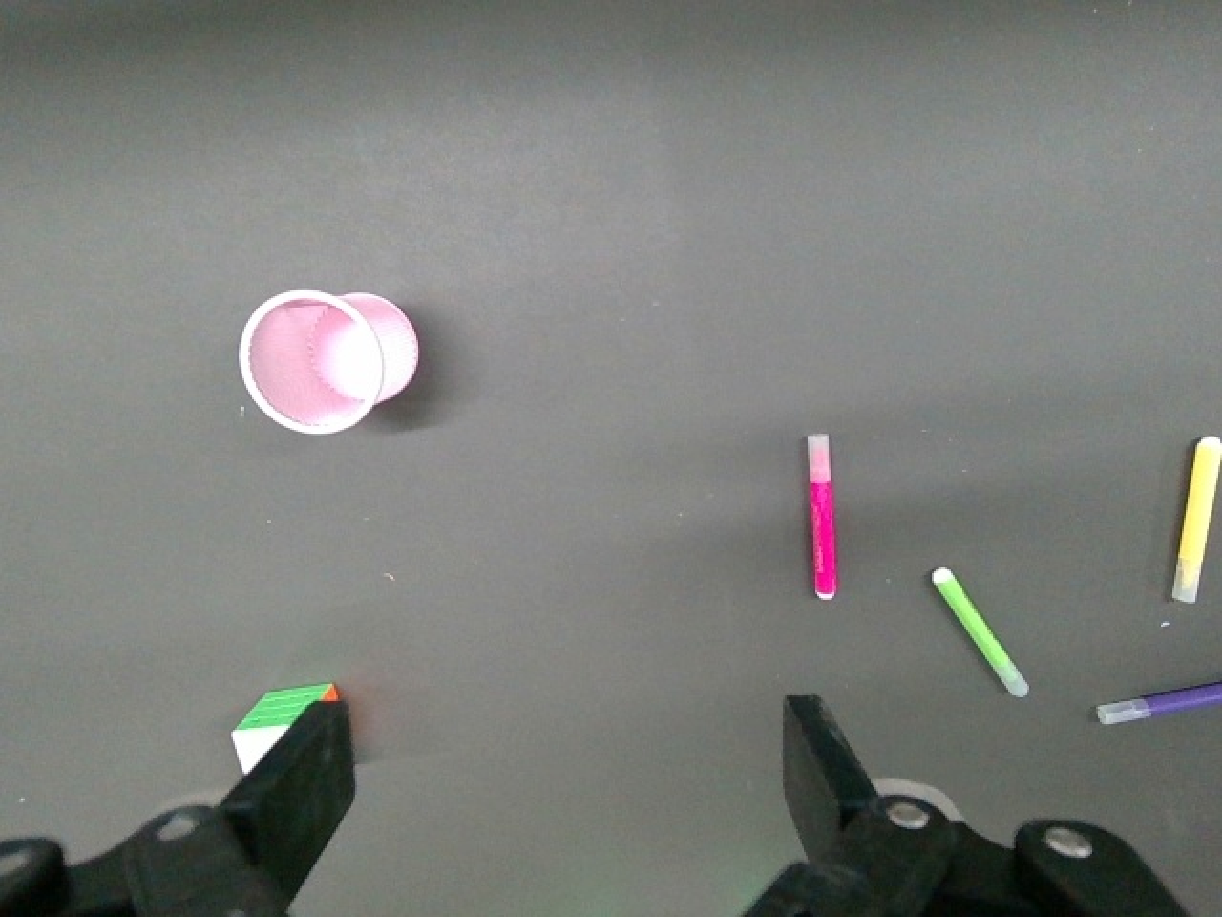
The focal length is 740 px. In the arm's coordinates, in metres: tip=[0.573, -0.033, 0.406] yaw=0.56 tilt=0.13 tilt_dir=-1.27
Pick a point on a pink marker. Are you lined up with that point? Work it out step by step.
Pink marker: pixel (823, 518)
Going straight down, the gripper lands at: (620, 434)
Offset right in the image ≈ 0.156 m
Offset up in the image ≈ -0.067 m
Image right, in the arm's axes = (cos(yaw), sin(yaw)) = (cos(0.56), sin(0.56)) = (0.847, 0.531)
Image up, in the arm's axes = (-sin(yaw), cos(yaw)) = (-0.531, 0.847)
Move = offset right × image right + offset up × image up = 0.156 × (0.847, 0.531) + (-0.067) × (-0.531, 0.847) = (0.168, 0.026) m
Goal = tip + move = (0.573, -0.033) + (0.168, 0.026) = (0.741, -0.007) m
Length of the move = √(0.168² + 0.026²) = 0.170 m
Lined up (within 0.02 m)? 0.170 ≥ 0.02, so no
